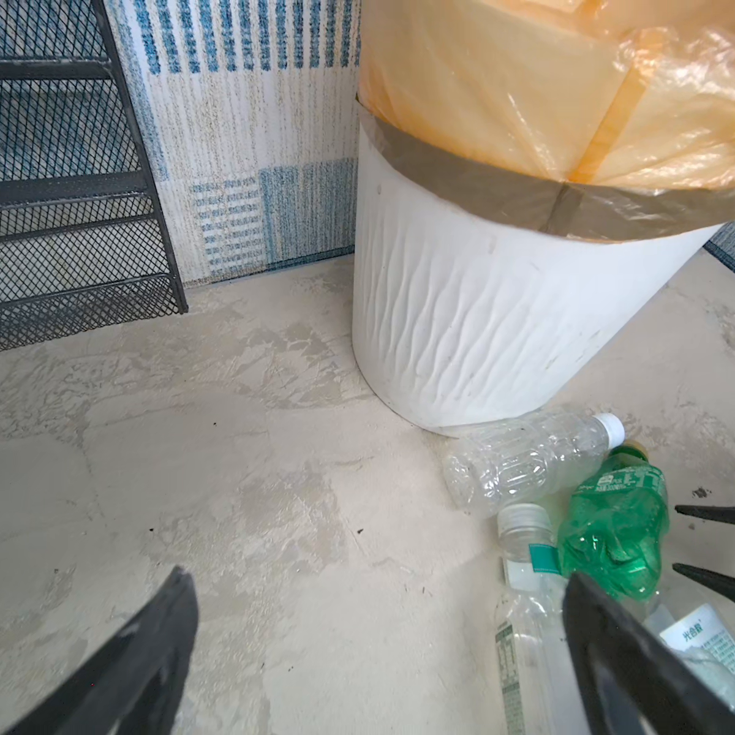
Depth-wise, along the approach, the crushed green bottle lies in front of the fingers by 0.136 m.
The side-to-side move that centers the gripper on the crushed green bottle is 0.160 m right.
